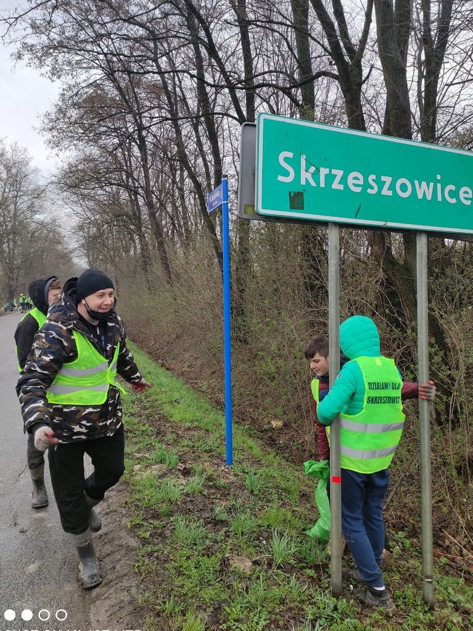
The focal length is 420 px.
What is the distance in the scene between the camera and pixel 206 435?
5262 millimetres

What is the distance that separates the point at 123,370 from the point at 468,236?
2510 millimetres

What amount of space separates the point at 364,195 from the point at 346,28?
5701mm

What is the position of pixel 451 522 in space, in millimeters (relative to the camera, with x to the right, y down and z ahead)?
(1779, 1709, 3446)

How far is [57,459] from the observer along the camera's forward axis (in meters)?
2.49

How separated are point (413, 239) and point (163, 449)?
3.76 metres

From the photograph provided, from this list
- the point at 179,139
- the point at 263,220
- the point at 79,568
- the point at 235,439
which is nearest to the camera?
the point at 263,220

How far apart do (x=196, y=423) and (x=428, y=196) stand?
430 centimetres

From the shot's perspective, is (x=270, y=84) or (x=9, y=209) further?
(x=9, y=209)

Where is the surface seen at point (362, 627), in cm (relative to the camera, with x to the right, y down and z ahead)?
(67, 165, 223)

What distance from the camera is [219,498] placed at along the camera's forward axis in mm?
3539

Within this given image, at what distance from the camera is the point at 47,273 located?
5221 centimetres

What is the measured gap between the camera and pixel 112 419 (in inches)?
104

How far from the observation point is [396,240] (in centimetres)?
552

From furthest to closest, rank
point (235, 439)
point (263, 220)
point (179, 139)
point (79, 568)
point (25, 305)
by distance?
point (25, 305), point (179, 139), point (235, 439), point (79, 568), point (263, 220)

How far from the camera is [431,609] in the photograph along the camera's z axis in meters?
2.44

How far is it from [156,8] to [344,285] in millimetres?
6676

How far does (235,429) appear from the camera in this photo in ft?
20.0

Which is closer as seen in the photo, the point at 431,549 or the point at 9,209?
the point at 431,549

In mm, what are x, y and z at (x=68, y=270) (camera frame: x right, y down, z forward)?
(-20149, -5445, 50266)

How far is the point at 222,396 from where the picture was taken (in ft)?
26.4

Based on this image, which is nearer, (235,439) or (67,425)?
(67,425)

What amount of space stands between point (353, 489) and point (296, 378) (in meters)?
3.51
